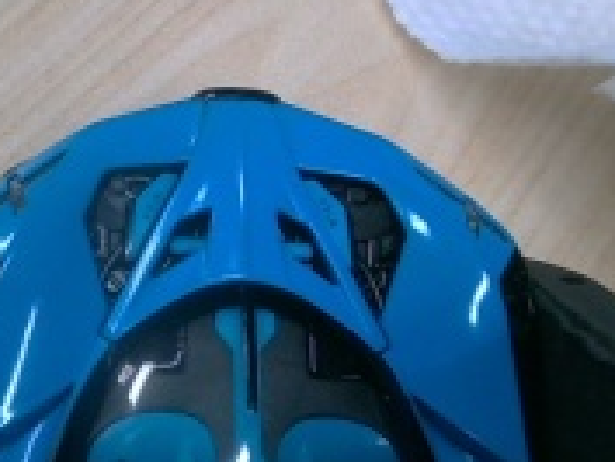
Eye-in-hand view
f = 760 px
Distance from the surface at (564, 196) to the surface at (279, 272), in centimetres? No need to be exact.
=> Around 7 cm.
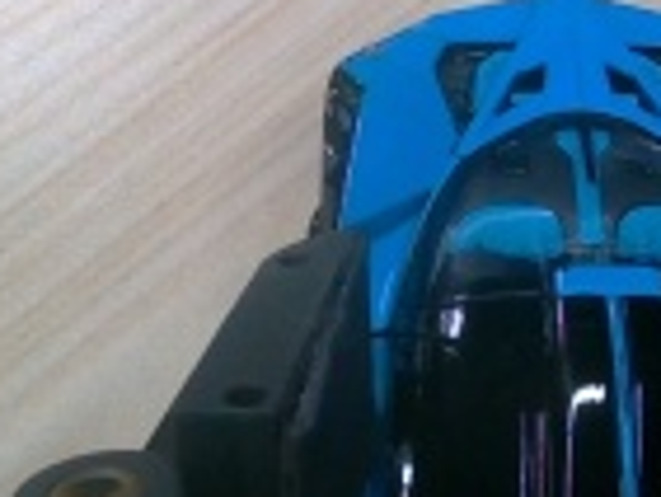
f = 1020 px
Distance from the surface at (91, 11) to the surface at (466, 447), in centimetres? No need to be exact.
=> Around 11 cm.
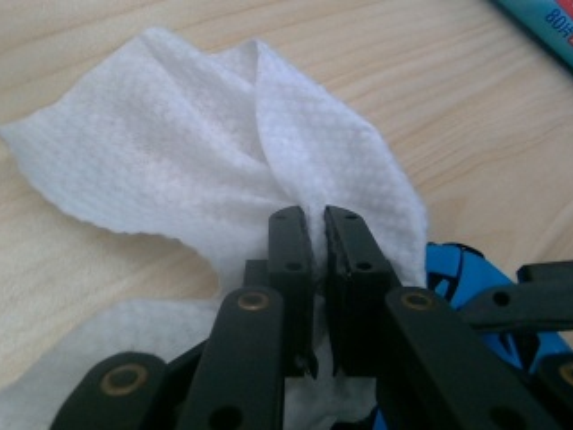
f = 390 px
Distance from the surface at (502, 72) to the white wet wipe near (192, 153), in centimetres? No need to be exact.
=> Around 15 cm.
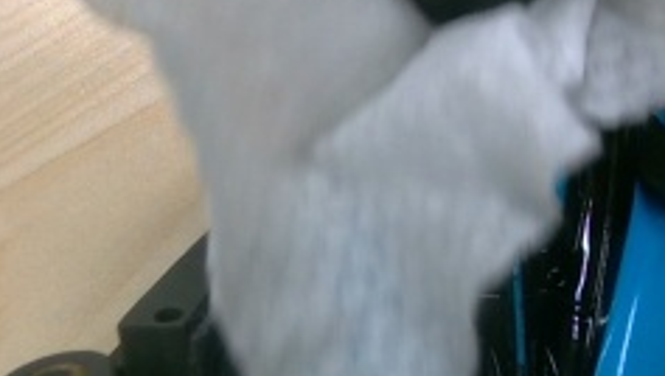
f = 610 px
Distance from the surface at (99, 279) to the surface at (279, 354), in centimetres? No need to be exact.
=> Around 6 cm.
